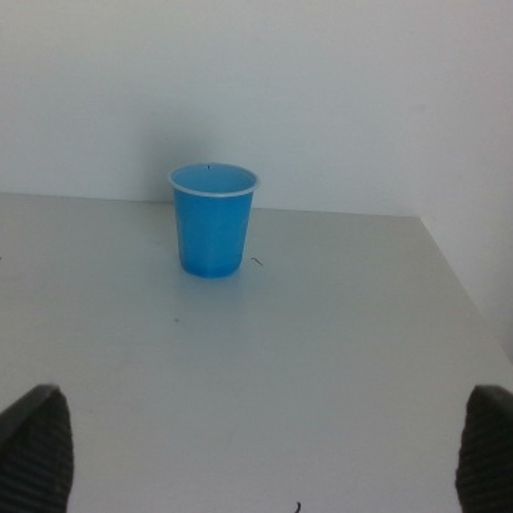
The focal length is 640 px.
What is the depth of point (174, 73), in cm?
59.7
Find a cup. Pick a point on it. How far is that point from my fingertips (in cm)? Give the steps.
Where the fingertips would meet: at (272, 426), depth ≈ 11.9 cm
Cup: at (223, 228), depth ≈ 49.6 cm
Ahead = object depth − fingertip depth = 49.6 − 11.9 = 37.7 cm
Right of the fingertips ≈ -1.7 cm
Down from the fingertips ≈ -5.2 cm
Straight-line distance = √(ahead² + right² + down²) = √(37.7² + (-1.7)² + (-5.2)²) = 38.1 cm
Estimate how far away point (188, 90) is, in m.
0.603
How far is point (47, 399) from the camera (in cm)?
10.5
